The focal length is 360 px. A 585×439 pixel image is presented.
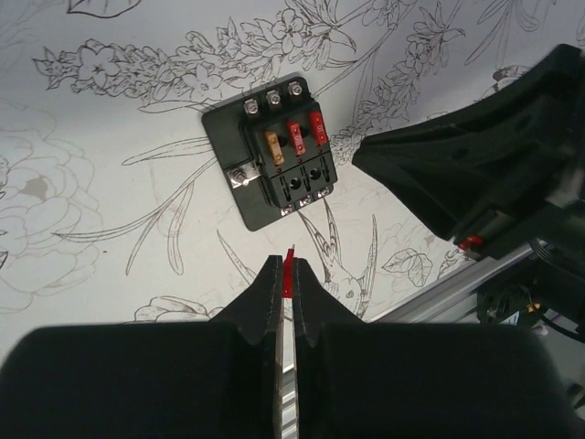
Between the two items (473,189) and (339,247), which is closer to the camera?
(473,189)

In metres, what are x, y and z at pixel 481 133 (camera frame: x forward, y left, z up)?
(0.171, -0.091, 0.042)

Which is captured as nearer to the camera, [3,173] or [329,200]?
[3,173]

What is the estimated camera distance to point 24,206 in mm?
192

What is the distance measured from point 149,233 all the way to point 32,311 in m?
0.083

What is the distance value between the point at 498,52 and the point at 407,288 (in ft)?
0.726

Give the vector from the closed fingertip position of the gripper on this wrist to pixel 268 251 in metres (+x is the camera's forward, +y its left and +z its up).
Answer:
(0.119, 0.012, -0.005)

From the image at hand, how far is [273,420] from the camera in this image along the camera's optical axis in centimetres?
7.5

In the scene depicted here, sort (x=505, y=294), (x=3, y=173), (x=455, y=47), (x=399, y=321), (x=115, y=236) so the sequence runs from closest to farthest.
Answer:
(x=3, y=173) < (x=115, y=236) < (x=455, y=47) < (x=399, y=321) < (x=505, y=294)

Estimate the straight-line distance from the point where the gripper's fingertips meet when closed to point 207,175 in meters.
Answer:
0.103

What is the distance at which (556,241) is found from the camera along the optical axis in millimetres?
172

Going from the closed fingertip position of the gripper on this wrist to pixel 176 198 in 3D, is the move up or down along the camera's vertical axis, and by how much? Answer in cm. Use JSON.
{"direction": "up", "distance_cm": 3.2}

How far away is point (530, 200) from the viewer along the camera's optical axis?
0.166m

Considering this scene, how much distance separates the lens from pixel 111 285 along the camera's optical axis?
22.9cm

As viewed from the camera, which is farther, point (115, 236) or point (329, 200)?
point (329, 200)

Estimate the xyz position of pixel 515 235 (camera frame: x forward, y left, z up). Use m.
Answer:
(0.174, -0.109, -0.007)

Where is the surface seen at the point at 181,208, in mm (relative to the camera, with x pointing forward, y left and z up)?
(229, 71, 8)

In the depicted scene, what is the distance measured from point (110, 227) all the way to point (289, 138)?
0.396 ft

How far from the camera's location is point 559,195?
0.139 m

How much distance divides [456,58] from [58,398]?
12.44 inches

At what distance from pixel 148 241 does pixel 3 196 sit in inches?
3.07

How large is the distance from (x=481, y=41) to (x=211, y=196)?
0.239 metres

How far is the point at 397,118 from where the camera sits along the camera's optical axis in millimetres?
271

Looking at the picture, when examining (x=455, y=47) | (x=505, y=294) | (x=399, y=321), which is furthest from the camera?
(x=505, y=294)

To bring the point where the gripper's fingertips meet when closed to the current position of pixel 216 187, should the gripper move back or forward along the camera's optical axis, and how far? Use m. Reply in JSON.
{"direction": "forward", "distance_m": 0.084}

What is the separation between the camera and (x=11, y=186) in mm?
186

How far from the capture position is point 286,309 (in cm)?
8.9
